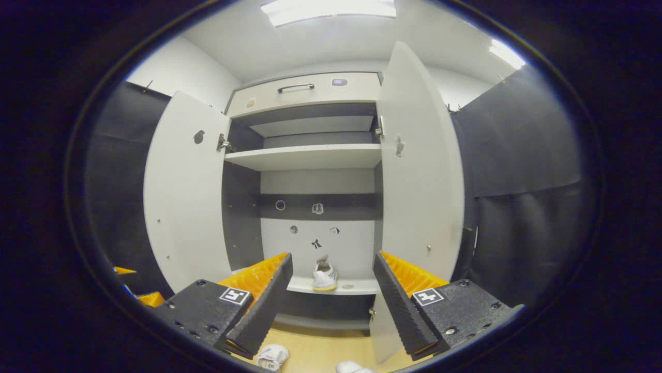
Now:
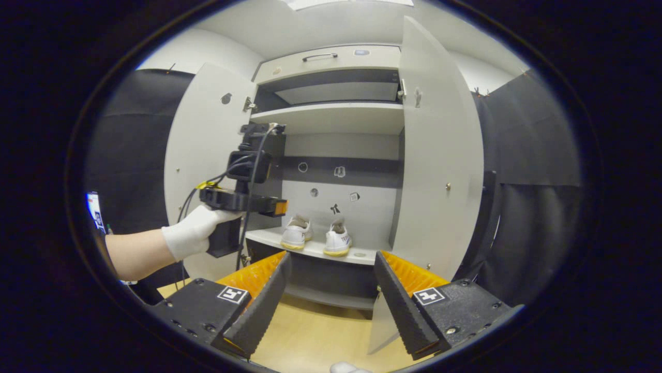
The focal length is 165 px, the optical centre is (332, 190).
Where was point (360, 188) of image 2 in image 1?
[339, 223]
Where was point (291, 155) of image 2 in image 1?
[268, 192]
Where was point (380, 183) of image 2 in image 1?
[358, 217]
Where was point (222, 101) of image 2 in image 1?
[194, 140]
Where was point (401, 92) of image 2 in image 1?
[379, 130]
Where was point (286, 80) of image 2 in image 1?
[260, 114]
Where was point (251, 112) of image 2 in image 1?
[225, 151]
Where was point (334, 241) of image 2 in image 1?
[322, 279]
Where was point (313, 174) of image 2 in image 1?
[291, 212]
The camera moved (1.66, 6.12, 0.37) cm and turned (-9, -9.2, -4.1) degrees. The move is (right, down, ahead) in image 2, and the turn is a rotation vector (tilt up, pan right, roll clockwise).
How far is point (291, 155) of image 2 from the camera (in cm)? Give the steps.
Same point in image 1: (268, 192)
Lens distortion: too large to triangulate
Depth by eye ≈ 71.0 cm
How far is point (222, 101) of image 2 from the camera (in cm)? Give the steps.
Same point in image 1: (194, 140)
Lens distortion: too large to triangulate
Depth by eye ≈ 32.1 cm
